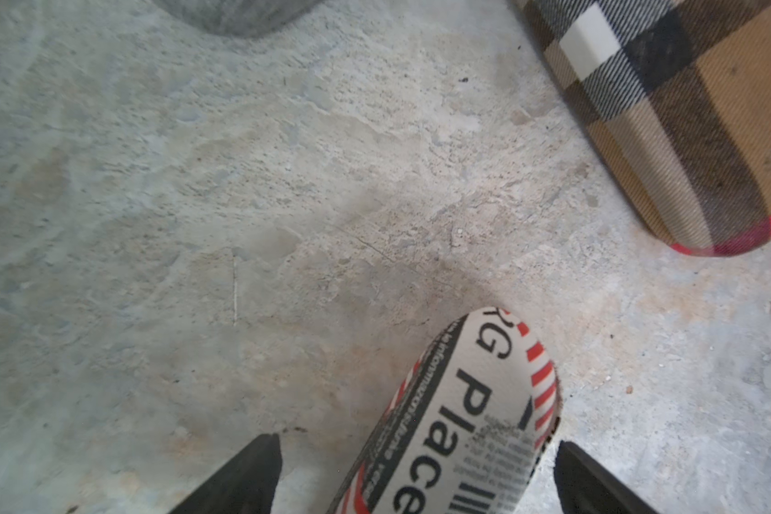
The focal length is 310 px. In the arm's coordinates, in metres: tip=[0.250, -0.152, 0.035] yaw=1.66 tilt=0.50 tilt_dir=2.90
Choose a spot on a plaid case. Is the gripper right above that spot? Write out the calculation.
Plaid case: pixel (680, 66)
Where the gripper would land: (420, 443)
Gap right in the image ~ 0.087 m
Gap up in the image ~ 0.114 m
Image right, in the arm's axes = (cos(yaw), sin(yaw)) = (cos(1.66), sin(1.66)) = (-0.089, 0.996)
Image up, in the arm's axes = (-sin(yaw), cos(yaw)) = (-0.996, -0.089)
Move = gap right * image right + gap up * image up = 0.087 * (-0.089, 0.996) + 0.114 * (-0.996, -0.089) = (-0.121, 0.077) m
Target = tip + move = (0.250, -0.152) + (-0.121, 0.077) = (0.129, -0.075) m
Length of the move = sqrt((-0.121)**2 + 0.077**2) = 0.143 m
Lined up (within 0.02 m)? 0.143 >= 0.02, so no
